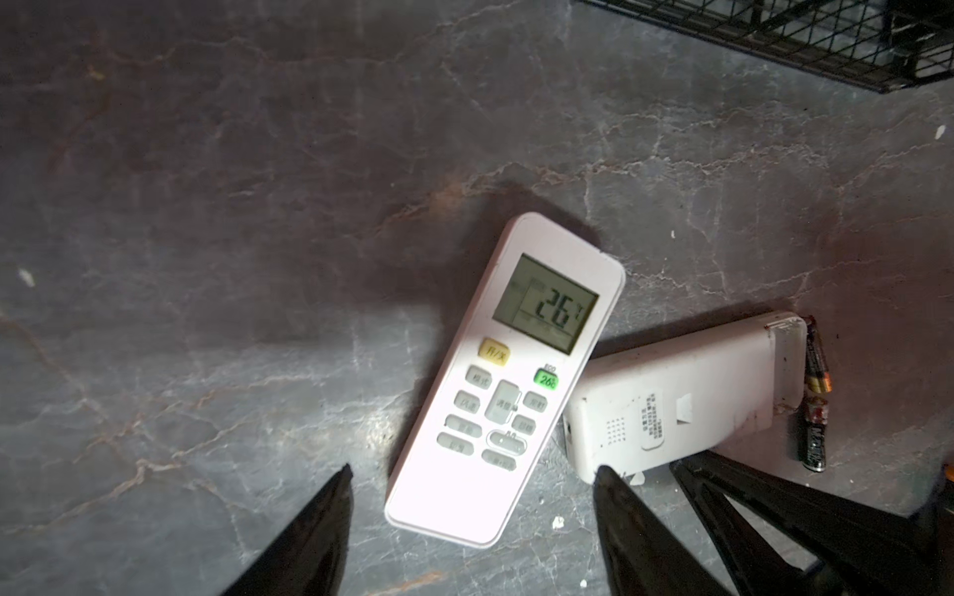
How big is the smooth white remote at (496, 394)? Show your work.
Actual size ≈ 13.3 cm
Edges: (429, 534), (575, 235)
Apparent size = √((575 − 429)² + (534 − 235)²) = 333 px
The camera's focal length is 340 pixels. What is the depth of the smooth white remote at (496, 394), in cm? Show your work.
Depth = focal length × actual size / apparent size = 340 × 13.3 / 333 = 13.6 cm
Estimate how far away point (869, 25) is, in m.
0.158
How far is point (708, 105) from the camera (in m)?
0.151
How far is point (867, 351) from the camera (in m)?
0.200
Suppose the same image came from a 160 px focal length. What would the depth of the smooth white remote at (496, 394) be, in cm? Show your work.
Depth = focal length × actual size / apparent size = 160 × 13.3 / 333 = 6.4 cm
